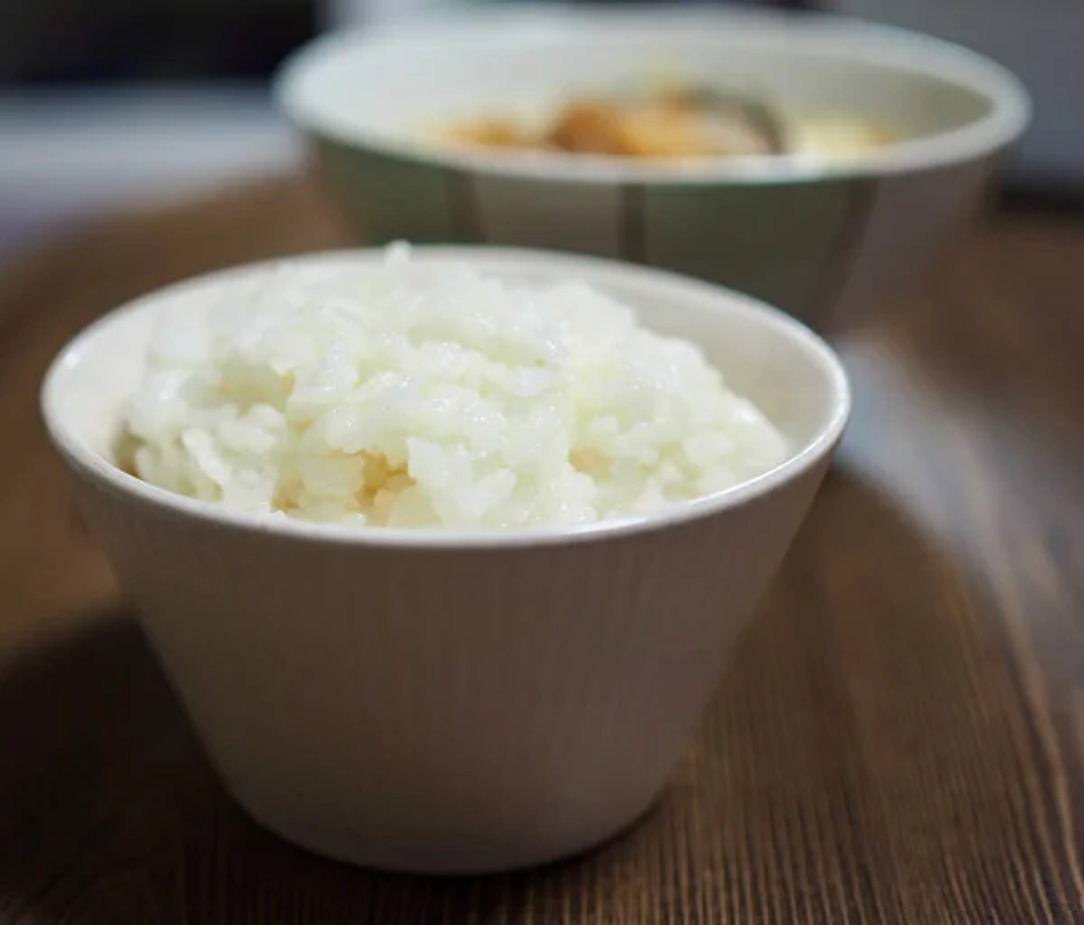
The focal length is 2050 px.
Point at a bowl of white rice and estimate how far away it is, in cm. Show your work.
Location: (443, 528)
Opposite edges: (96, 533), (795, 528)
Span in the image = sqrt((795 - 96)^2 + (533 - 528)^2) = 699 px
Actual span ≈ 10.3 cm
Depth = focal length * actual span / span in the image = 2050 * 10.3 / 699 = 30.2 cm
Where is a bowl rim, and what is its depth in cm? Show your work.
Location: (457, 539)
Opposite edges: (46, 425), (848, 392)
Span in the image = sqrt((848 - 46)^2 + (425 - 392)^2) = 803 px
Actual span ≈ 11.5 cm
Depth = focal length * actual span / span in the image = 2050 * 11.5 / 803 = 29.4 cm
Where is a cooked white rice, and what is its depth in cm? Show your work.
Location: (434, 405)
Opposite edges: (141, 389), (781, 438)
Span in the image = sqrt((781 - 141)^2 + (438 - 389)^2) = 642 px
Actual span ≈ 9.8 cm
Depth = focal length * actual span / span in the image = 2050 * 9.8 / 642 = 31.3 cm
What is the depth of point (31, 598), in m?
0.38
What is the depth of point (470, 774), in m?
0.30
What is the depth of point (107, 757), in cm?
33.4
